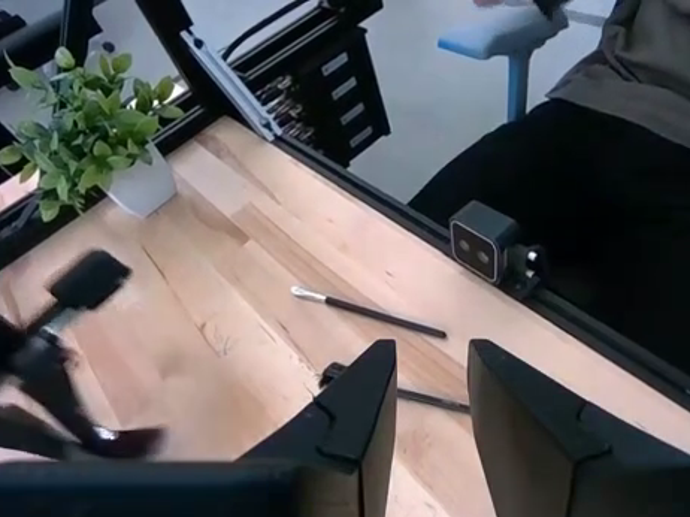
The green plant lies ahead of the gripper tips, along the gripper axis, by 34.8 centimeters.
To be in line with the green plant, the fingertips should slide 27.9 centimeters left.
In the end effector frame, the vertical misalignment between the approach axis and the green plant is 1.9 centimeters up.
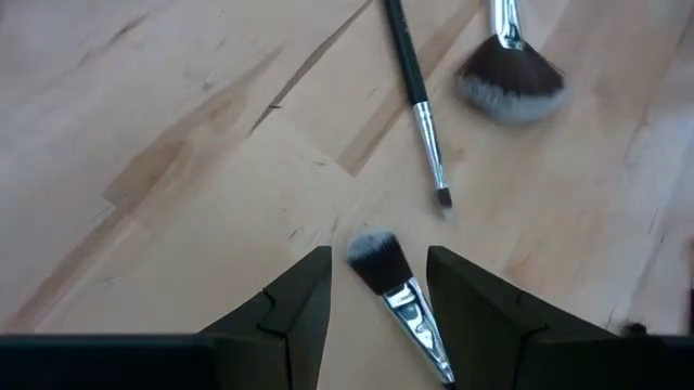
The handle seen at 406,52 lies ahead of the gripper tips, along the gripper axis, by 7.9 centimeters.
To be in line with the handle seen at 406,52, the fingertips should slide 1.5 centimeters right.
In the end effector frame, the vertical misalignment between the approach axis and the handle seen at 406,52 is 6.4 centimeters up.
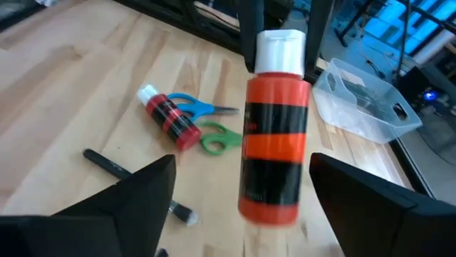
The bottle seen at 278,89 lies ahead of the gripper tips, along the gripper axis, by 1.4 centimeters.
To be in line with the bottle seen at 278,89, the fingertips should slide 1.4 centimeters right.
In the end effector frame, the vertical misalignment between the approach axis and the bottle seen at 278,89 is 3.3 centimeters up.
